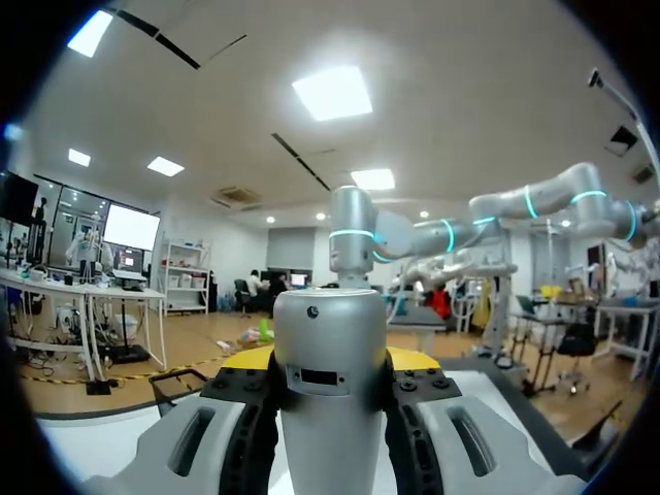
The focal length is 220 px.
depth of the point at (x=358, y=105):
1.7 metres
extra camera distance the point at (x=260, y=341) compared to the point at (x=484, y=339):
0.6 metres
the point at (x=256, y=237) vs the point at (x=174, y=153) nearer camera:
the point at (x=174, y=153)
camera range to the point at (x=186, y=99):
1.4 metres
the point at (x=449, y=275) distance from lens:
1.4 metres
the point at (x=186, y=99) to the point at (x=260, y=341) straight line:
2.9 metres
